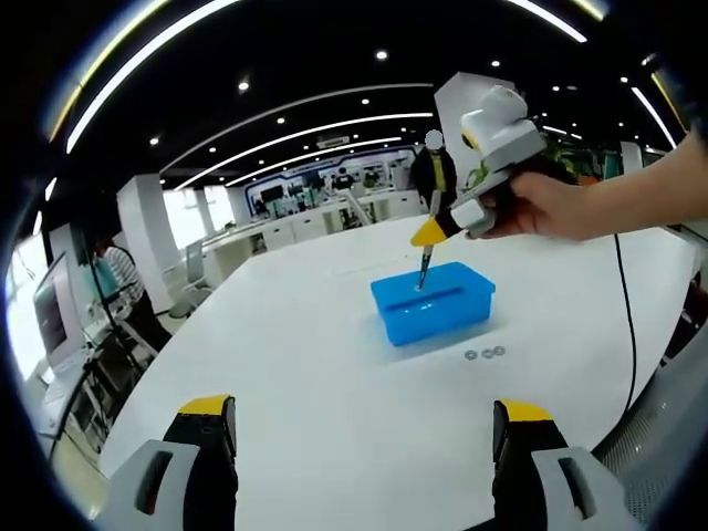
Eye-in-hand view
| the surface at column 324, row 330 distance from lens | 0.4 metres |
| est. distance the surface at column 249, row 191 to the surface at column 253, row 202 | 0.3 metres |
| the surface at column 249, row 191 camera distance | 4.9 metres |
| spatial distance the surface at column 476, row 358 to the surface at column 252, row 164 | 6.3 metres |
| estimated depth of the surface at column 237, row 183 | 4.9 metres |
